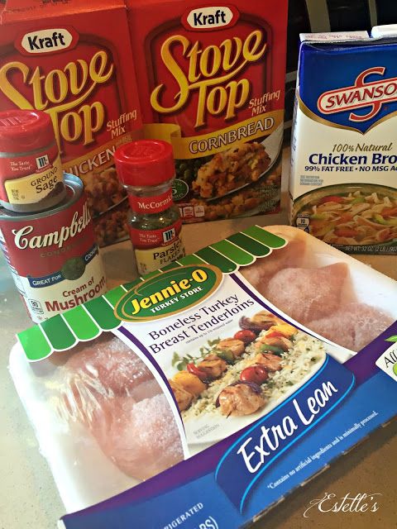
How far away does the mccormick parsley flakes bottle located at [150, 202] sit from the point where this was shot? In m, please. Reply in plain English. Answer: It's about 0.555 metres away.
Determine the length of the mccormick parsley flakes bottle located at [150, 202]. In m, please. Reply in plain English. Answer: close to 0.094 metres
